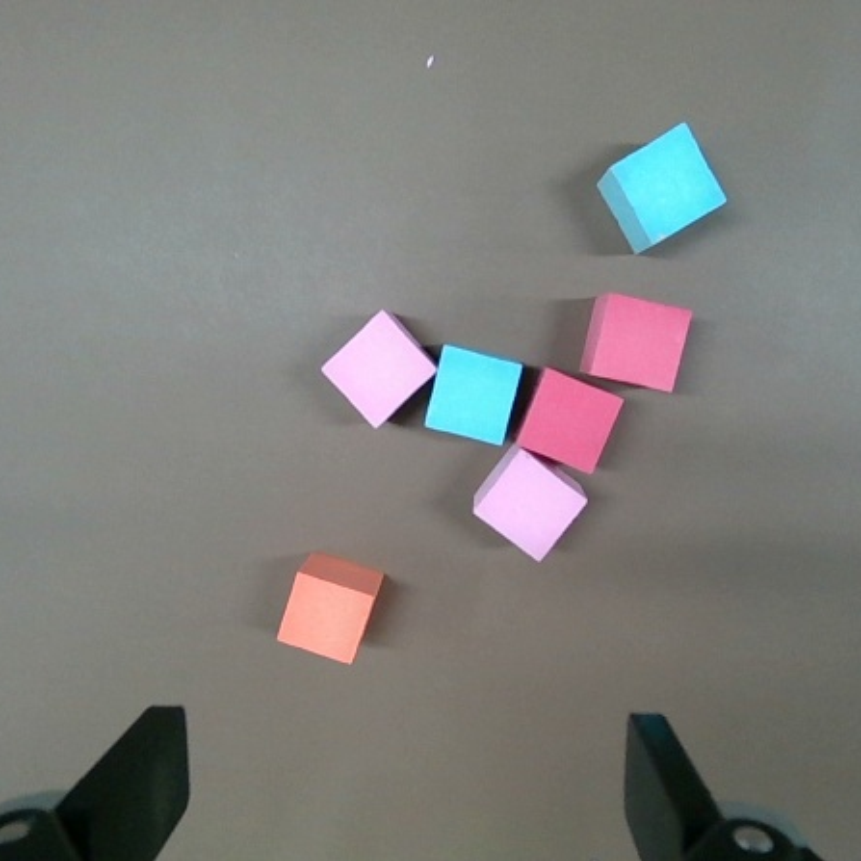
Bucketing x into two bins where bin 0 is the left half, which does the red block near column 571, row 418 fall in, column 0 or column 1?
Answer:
column 1
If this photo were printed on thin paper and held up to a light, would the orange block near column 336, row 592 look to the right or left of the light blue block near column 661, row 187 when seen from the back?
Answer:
right
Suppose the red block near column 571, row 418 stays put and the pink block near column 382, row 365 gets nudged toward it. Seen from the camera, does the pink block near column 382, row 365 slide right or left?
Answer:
right
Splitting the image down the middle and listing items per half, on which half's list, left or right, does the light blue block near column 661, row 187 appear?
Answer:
right
